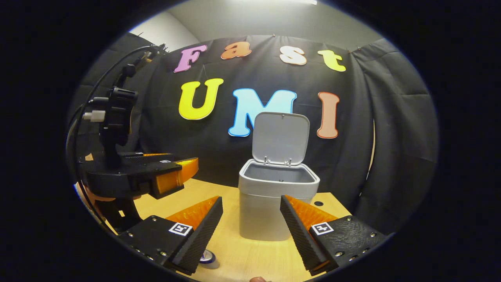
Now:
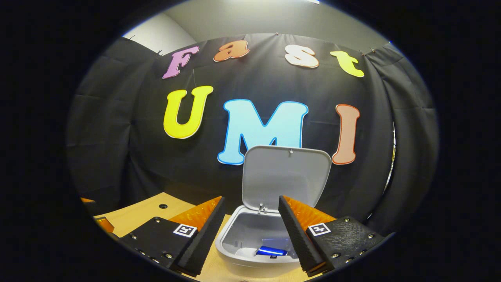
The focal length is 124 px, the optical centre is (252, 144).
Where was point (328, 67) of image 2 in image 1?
[315, 64]
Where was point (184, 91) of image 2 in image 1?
[198, 83]
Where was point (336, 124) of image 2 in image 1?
[319, 107]
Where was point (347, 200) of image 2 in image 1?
[336, 172]
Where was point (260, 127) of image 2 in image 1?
[261, 108]
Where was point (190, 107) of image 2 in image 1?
[204, 94]
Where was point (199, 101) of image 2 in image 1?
[212, 90]
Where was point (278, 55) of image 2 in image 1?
[274, 55]
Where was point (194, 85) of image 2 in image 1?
[206, 78]
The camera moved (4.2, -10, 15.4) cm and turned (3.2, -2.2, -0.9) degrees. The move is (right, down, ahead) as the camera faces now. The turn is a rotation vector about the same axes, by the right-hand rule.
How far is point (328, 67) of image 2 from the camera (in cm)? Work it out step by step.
Same point in image 1: (315, 64)
Lens distortion: too large to triangulate
Depth ≈ 43.1 cm
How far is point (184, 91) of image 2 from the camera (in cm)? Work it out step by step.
Same point in image 1: (198, 83)
Lens distortion: too large to triangulate
Depth ≈ 53.2 cm
